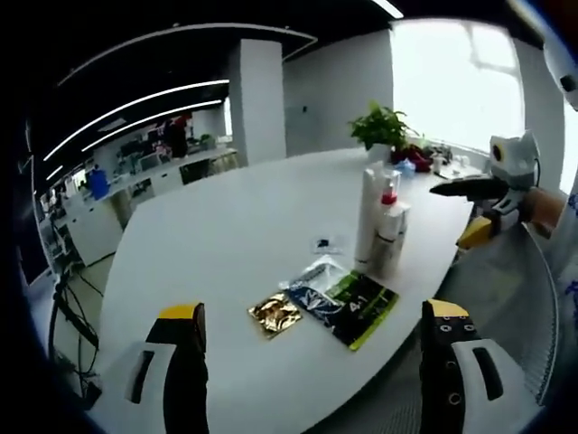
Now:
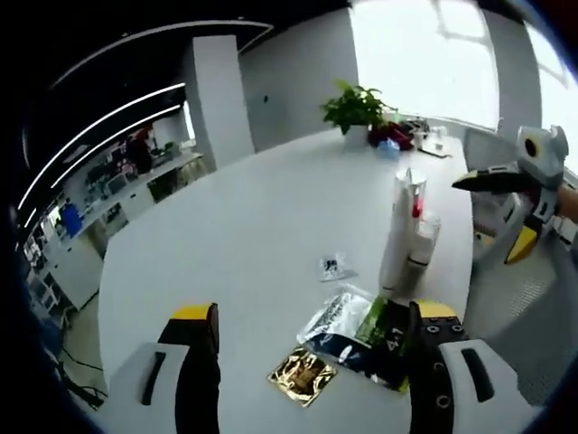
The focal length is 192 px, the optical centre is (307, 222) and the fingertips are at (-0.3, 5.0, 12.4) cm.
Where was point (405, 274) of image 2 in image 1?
[377, 251]
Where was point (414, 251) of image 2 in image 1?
[380, 229]
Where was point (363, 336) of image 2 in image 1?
[331, 294]
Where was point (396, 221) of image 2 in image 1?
[364, 199]
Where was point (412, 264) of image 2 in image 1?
[380, 240]
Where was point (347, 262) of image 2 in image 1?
[337, 242]
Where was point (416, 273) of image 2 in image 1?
[384, 249]
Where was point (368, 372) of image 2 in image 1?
[329, 323]
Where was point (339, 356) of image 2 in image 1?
[308, 305]
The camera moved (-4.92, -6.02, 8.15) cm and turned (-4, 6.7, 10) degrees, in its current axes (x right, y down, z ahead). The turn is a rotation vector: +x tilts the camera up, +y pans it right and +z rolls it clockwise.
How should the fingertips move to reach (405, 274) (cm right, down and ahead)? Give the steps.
Match in image 1: (377, 251)
Lens distortion: too large to triangulate
Depth ~ 21.4 cm
Right of the camera ~ 12.5 cm
Down from the camera ~ 6.5 cm
From the fingertips = (right, down, depth) - fingertips = (12.5, 6.5, 21.4) - (-0.3, 5.0, 12.4) = (12.8, 1.5, 9.0) cm
Would closing now pinch that exact spot? no
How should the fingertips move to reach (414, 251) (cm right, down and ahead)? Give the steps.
Match in image 1: (380, 229)
Lens distortion: too large to triangulate
Depth ~ 19.4 cm
Right of the camera ~ 12.2 cm
Down from the camera ~ 3.3 cm
From the fingertips = (right, down, depth) - fingertips = (12.2, 3.3, 19.4) - (-0.3, 5.0, 12.4) = (12.5, -1.7, 7.0) cm
Would closing now pinch that exact spot? no
